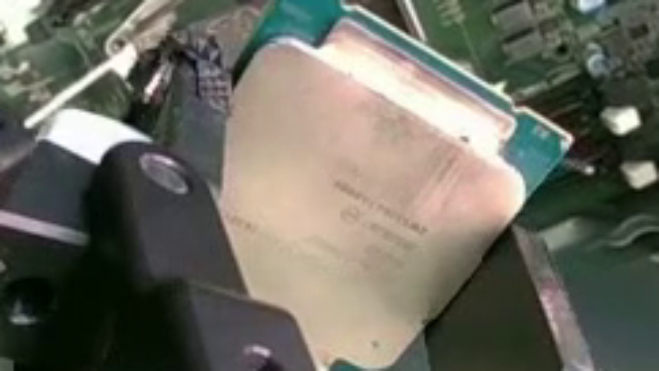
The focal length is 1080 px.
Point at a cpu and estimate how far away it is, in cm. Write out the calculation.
Pixel: (371, 184)
Edges: (230, 114), (471, 268)
Size in the image = √((471 − 230)² + (268 − 114)²) = 286 px
True size ≈ 4.2 cm
Depth = focal length × true size ÷ size in the image = 1080 × 4.2 ÷ 286 = 15.9 cm
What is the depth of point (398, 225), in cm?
15.2
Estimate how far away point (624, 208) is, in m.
0.361
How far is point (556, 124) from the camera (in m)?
0.353
